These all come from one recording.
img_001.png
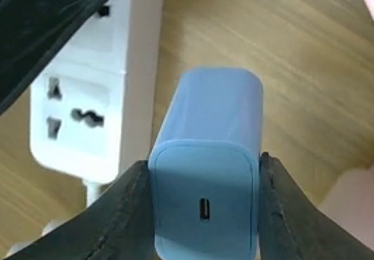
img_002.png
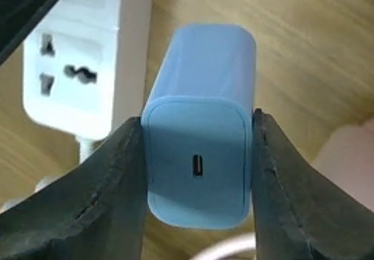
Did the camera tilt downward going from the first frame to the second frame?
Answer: yes
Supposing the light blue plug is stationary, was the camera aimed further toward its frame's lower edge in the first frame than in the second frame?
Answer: no
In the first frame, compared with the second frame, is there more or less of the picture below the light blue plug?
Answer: less
